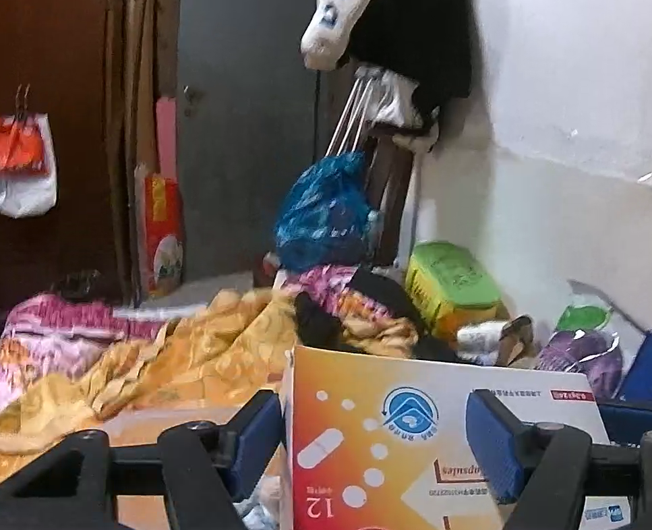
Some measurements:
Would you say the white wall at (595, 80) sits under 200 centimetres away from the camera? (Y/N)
Y
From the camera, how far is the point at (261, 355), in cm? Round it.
The depth is 105 centimetres.
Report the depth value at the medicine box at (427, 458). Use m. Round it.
Roughly 0.14 metres from the viewpoint.
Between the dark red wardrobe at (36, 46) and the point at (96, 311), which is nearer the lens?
The point at (96, 311) sits closer.
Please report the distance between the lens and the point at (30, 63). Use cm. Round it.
Maybe 176 centimetres.
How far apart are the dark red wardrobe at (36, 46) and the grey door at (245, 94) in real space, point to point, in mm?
Approximately 1069 millimetres.
